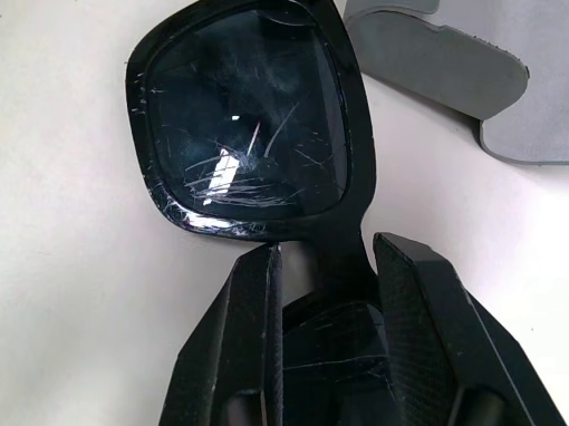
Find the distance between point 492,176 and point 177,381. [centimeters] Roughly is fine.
12 cm

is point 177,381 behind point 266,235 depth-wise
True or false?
false

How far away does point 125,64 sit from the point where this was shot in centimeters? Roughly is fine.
10 cm

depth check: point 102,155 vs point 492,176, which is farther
point 492,176

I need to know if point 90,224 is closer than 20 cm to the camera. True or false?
true

